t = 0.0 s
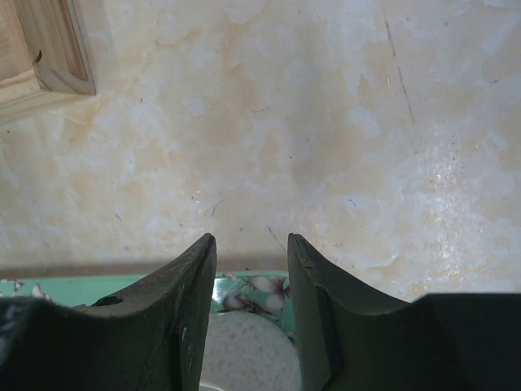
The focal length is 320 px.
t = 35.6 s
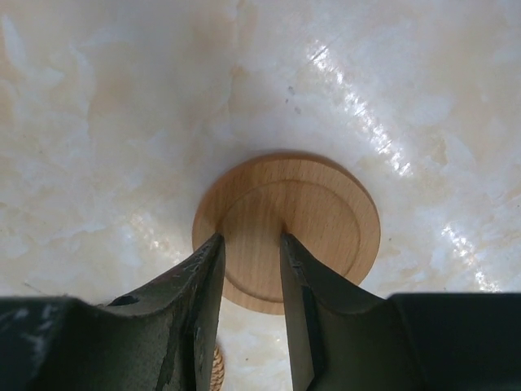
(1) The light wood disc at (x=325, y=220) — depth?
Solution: 0.151 m
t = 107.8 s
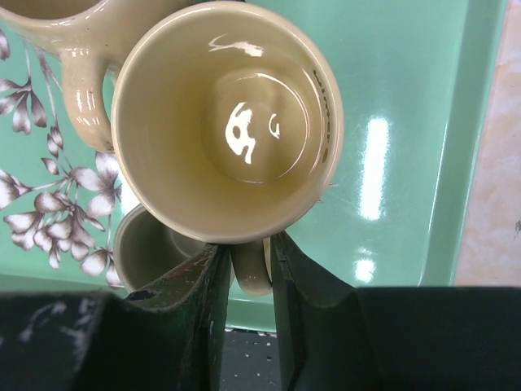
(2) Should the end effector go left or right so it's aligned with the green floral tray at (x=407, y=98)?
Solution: right
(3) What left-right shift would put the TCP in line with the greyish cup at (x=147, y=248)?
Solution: 0.062 m left
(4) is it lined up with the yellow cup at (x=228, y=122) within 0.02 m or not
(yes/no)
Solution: no
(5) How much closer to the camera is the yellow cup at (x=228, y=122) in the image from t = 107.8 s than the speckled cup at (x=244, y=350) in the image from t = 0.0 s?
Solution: 0.070 m
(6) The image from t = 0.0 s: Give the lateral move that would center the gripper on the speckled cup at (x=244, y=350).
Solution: 0.007 m left
